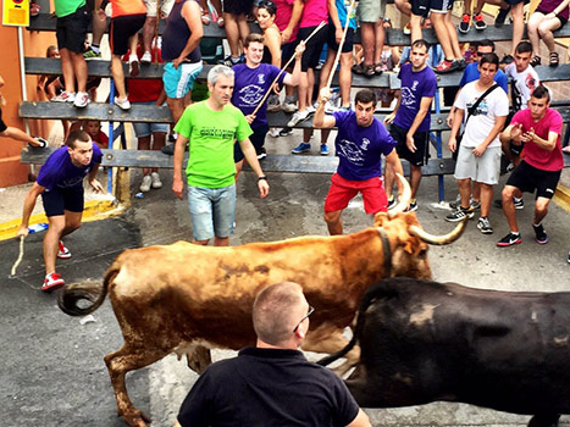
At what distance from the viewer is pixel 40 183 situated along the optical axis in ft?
27.9

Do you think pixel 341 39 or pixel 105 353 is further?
pixel 341 39

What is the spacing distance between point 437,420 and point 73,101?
6.15m

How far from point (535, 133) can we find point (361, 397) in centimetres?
481

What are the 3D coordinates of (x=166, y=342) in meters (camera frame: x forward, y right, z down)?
(6.33, -0.75, 0.82)

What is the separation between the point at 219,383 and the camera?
400 centimetres

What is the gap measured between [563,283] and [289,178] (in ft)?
13.8

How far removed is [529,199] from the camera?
11.5 m

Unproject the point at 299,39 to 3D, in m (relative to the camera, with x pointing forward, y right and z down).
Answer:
(11.04, 0.17, -1.95)

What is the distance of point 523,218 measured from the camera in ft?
35.6

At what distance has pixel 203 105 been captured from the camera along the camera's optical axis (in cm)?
858

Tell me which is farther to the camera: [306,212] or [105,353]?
[306,212]

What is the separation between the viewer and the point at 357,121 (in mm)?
8868

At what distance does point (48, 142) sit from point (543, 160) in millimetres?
5739

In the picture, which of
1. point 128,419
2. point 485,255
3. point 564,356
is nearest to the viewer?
point 564,356

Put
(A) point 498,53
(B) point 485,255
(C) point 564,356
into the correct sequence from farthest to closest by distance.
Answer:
(A) point 498,53 → (B) point 485,255 → (C) point 564,356

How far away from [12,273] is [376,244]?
13.3 feet

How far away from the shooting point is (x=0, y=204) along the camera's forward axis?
11.0 m

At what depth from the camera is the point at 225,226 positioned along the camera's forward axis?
29.2ft

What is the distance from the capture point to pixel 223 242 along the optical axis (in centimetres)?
895

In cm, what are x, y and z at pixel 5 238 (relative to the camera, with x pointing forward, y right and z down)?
(1009, -282, 25)

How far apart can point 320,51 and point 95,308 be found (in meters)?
5.37
